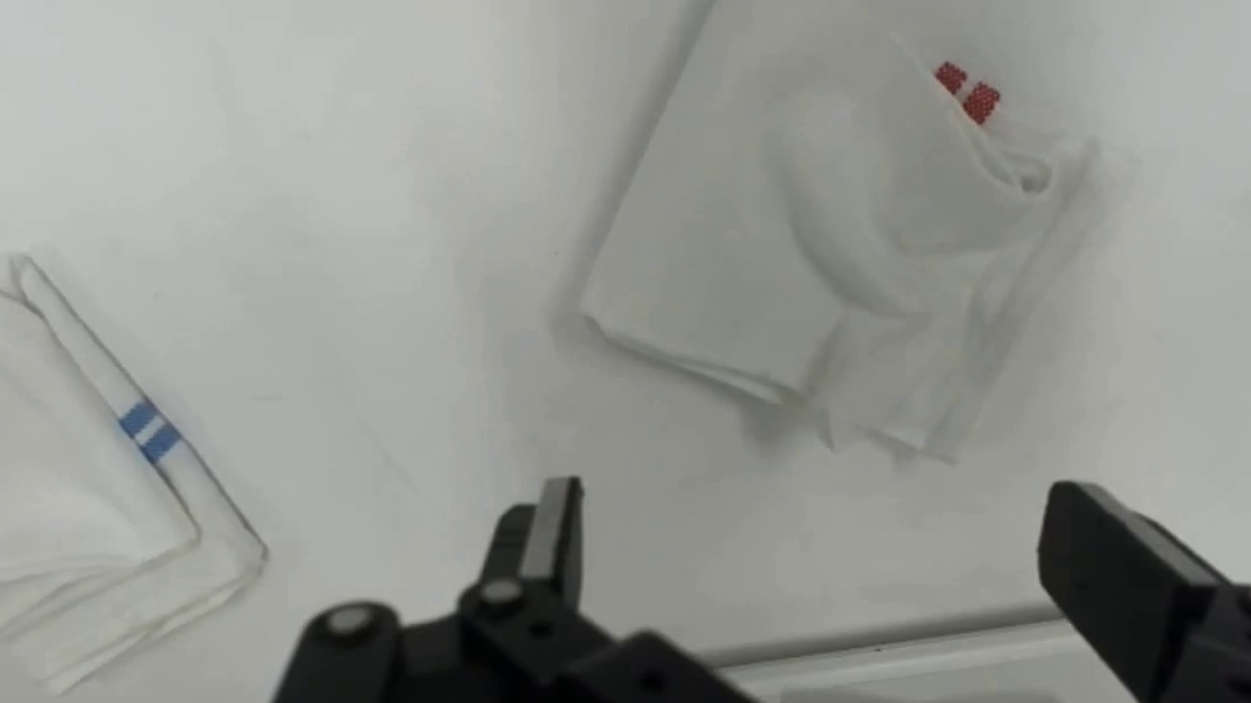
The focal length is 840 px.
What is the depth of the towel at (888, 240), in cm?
35.0
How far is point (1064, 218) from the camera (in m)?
0.339
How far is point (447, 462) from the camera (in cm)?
39.7
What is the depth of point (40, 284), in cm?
36.3
